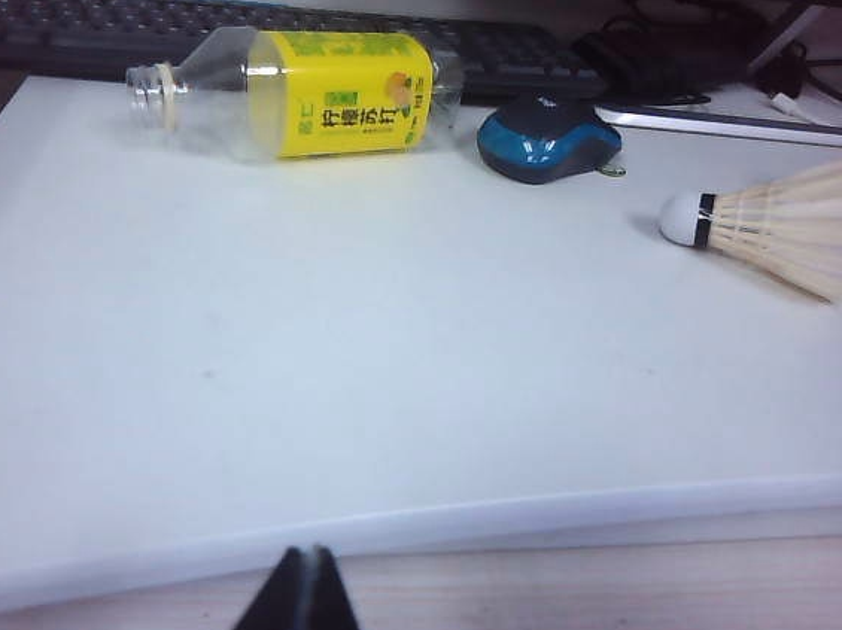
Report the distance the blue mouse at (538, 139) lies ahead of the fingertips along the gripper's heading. Roughly 30.2 centimeters.
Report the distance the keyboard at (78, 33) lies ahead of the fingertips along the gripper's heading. Roughly 37.7 centimeters.
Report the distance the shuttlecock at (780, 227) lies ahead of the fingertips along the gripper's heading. Roughly 22.8 centimeters.
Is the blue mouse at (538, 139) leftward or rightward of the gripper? Right.
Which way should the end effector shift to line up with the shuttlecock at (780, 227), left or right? Right.
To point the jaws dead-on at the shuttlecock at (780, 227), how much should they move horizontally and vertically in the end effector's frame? Right 19.3 centimeters, then down 4.5 centimeters.
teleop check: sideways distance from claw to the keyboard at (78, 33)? Left 17.8 centimeters.
